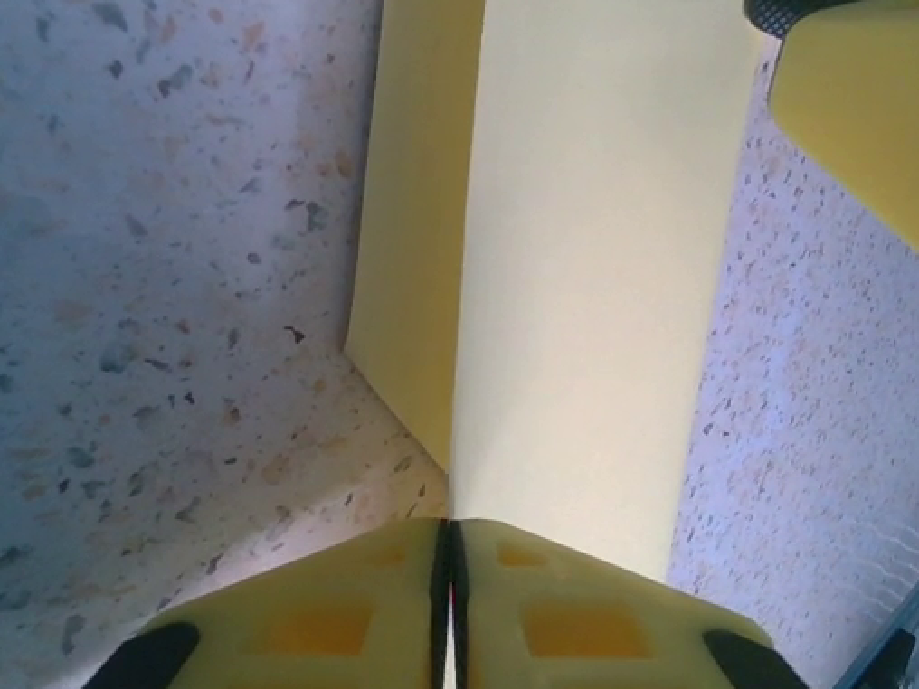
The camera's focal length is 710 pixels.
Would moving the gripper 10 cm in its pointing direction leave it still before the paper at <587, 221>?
nope
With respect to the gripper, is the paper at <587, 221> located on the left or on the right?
right
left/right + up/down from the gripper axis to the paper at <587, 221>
right by 2.3 cm; up by 2.9 cm
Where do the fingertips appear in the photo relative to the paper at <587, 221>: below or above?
below
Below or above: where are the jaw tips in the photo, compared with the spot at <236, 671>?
above
